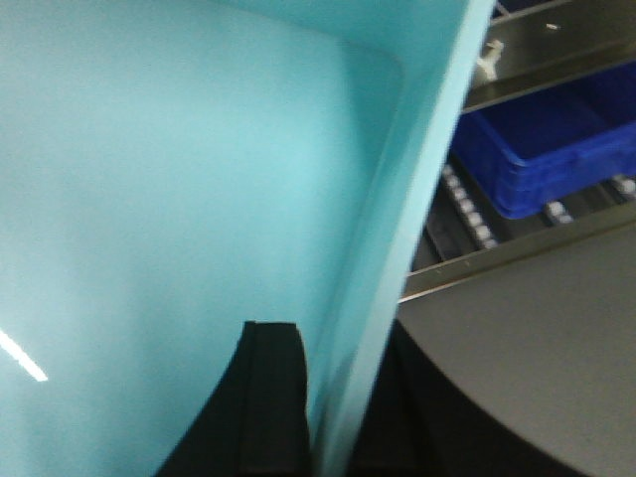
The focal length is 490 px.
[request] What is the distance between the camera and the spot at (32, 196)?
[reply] It's roughly 6.6in from the lens.
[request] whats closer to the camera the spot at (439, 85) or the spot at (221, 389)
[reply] The spot at (221, 389) sits closer.
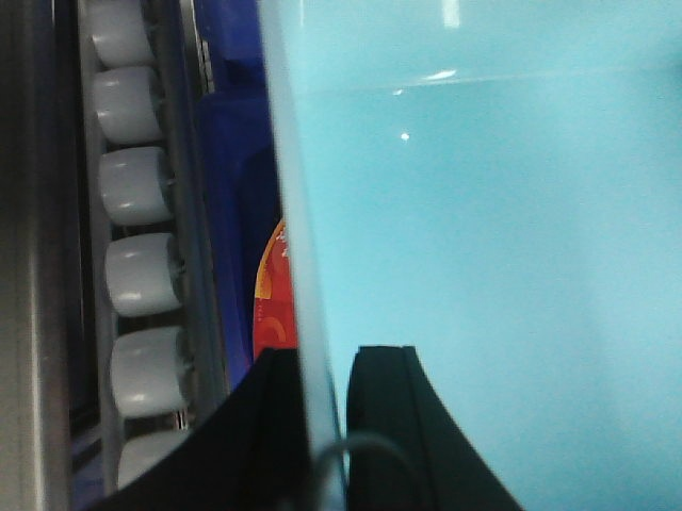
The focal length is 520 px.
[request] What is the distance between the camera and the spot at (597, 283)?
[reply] It's roughly 8.2in from the lens.
